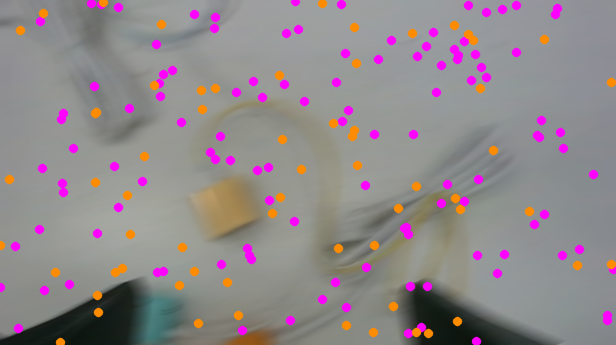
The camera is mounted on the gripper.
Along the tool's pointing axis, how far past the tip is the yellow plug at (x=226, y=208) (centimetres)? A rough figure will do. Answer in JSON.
{"estimate_cm": 18}
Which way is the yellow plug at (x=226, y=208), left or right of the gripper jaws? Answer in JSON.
{"estimate": "left"}
